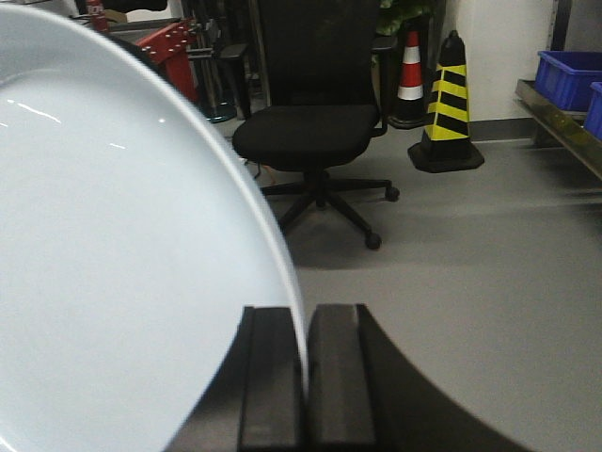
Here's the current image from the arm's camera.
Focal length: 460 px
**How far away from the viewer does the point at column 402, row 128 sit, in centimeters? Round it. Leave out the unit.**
263

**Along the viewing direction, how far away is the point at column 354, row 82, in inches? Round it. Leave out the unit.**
67

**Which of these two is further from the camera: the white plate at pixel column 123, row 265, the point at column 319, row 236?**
point at column 319, row 236

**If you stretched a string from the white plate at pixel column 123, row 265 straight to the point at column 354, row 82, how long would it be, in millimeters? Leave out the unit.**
1651

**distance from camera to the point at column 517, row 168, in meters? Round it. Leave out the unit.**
2.24

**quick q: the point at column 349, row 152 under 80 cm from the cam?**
No.

